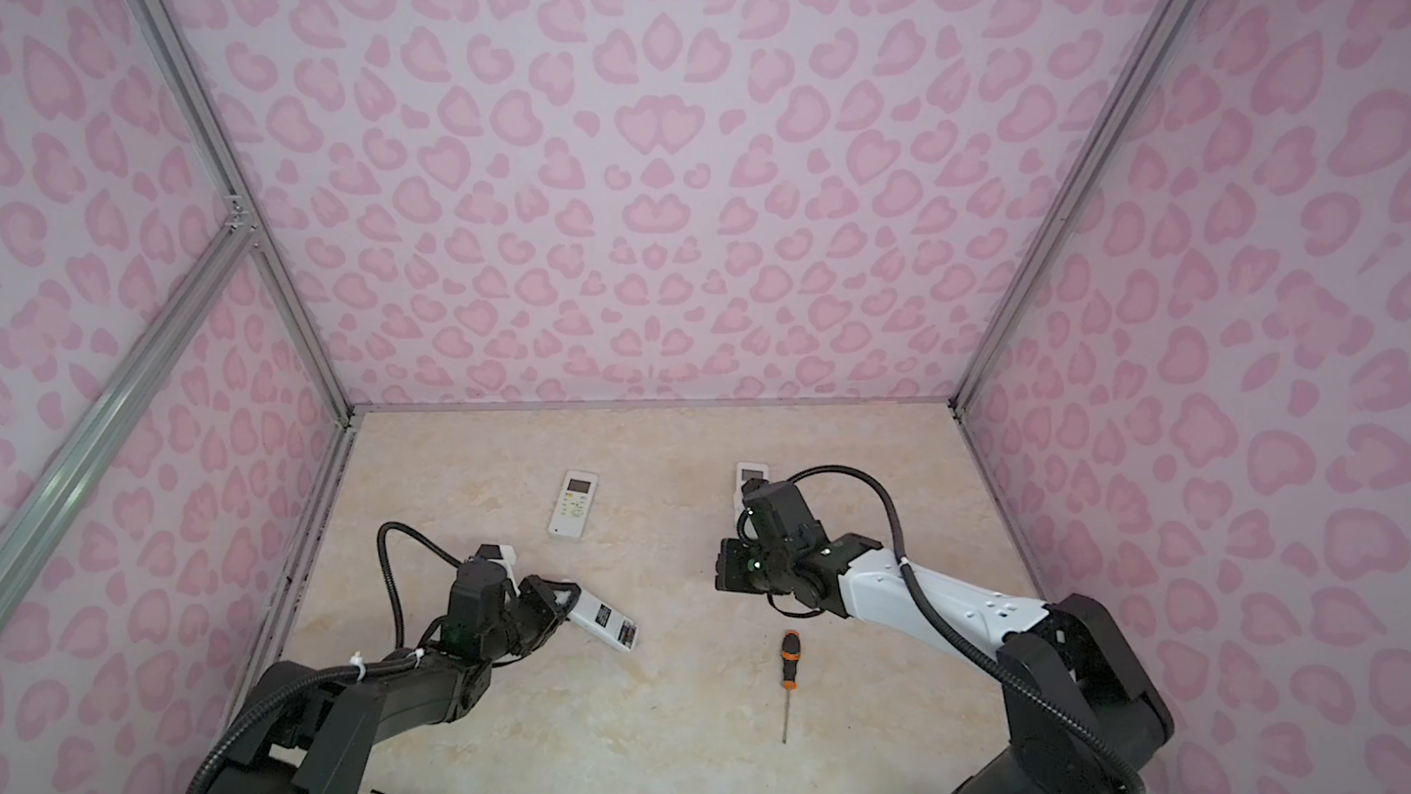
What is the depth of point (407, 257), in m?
1.02
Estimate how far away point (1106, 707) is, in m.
0.47
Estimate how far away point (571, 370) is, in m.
1.20
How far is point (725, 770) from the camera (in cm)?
82.4
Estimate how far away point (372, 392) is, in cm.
123.7
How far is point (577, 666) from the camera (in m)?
0.91
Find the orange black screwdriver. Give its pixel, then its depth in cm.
(790, 650), 91.4 cm
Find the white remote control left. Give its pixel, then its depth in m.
(574, 502), 1.068 m
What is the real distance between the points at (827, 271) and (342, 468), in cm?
89.7
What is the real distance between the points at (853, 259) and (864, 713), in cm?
68.2
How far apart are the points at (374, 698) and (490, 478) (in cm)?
66.6
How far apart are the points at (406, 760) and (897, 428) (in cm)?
97.8
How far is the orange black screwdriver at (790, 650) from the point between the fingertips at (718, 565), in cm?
15.4
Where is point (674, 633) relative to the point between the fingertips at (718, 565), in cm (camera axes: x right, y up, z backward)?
-6.0, -10.1, -1.7
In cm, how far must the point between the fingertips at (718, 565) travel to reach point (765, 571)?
14.5
